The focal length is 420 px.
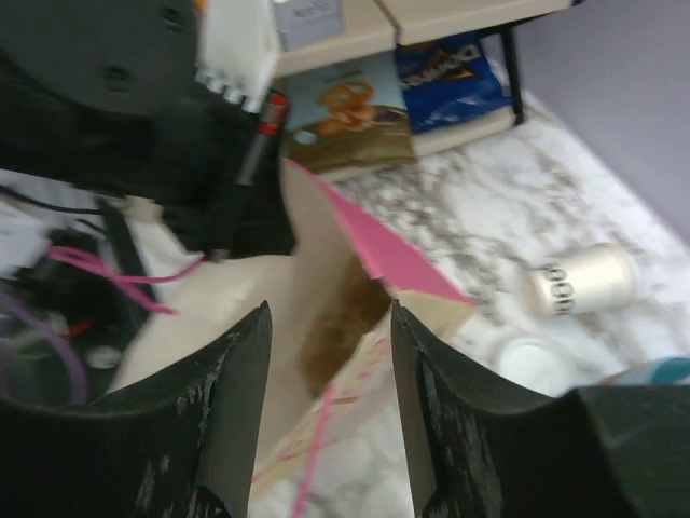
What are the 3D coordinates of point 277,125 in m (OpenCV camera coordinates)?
(-0.037, -0.072, 0.223)

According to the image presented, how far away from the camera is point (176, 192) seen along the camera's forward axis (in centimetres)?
21.1

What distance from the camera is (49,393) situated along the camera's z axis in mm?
500

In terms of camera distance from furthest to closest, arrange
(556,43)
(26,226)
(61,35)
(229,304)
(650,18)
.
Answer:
1. (556,43)
2. (650,18)
3. (26,226)
4. (229,304)
5. (61,35)

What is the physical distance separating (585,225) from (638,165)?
128mm

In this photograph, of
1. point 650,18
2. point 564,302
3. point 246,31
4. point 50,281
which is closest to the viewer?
point 246,31

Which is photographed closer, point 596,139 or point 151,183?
point 151,183

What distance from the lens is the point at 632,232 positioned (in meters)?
0.64

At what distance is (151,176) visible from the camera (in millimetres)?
195

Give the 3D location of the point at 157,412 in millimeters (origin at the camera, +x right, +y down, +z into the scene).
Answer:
(-28, 22, 62)

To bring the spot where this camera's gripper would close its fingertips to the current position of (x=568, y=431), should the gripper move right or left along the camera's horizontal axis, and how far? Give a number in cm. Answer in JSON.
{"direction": "right", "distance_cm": 2.5}

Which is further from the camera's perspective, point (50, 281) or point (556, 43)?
point (556, 43)

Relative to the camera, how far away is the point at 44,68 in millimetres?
101

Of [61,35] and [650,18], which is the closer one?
[61,35]

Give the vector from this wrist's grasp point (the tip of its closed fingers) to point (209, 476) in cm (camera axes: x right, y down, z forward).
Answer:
(-2.1, 2.3, -6.6)

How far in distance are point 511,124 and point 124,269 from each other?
62.9cm

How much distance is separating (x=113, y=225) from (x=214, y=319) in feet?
1.30

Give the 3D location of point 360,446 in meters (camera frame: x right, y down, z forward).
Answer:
(0.015, 0.214, 0.488)

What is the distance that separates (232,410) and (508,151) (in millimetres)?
703

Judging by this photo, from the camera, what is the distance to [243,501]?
0.352ft

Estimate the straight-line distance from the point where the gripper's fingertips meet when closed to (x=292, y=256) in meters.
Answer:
0.19

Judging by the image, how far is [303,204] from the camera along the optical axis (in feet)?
1.02

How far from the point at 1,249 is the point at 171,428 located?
45.3 centimetres

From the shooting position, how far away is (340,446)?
0.49 m

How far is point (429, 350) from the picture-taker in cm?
10.2

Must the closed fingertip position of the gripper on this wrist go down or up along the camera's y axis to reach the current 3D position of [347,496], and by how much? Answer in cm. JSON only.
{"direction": "down", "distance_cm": 24.0}

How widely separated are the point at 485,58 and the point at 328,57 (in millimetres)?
302
